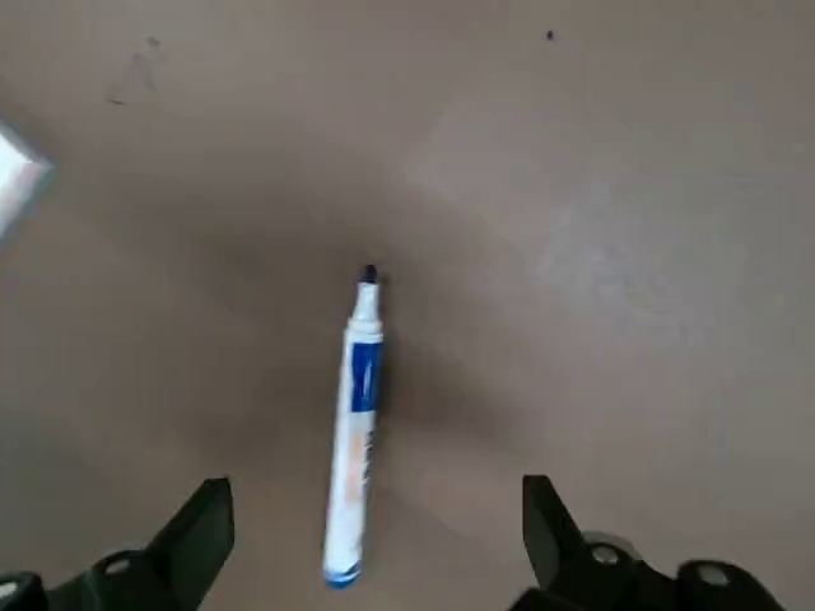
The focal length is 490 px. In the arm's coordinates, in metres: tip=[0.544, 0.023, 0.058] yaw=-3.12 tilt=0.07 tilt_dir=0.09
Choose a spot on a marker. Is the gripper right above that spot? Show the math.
Marker: pixel (363, 331)
Spot straight below the gripper: (397, 422)
Gap right in the image ≈ -0.012 m
Gap up in the image ≈ 0.040 m
Image right, in the arm's axes = (cos(yaw), sin(yaw)) = (cos(-3.12), sin(-3.12)) = (-1.000, -0.022)
Image up, in the arm's axes = (-sin(yaw), cos(yaw)) = (0.022, -1.000)
Move = gap right × image right + gap up × image up = -0.012 × (-1.000, -0.022) + 0.040 × (0.022, -1.000) = (0.013, -0.040) m
Target = tip + move = (0.544, 0.023) + (0.013, -0.040) = (0.557, -0.017) m
Length of the move = √(0.013² + (-0.040)²) = 0.042 m
Lined up (within 0.02 m)? 0.042 ≥ 0.02, so no
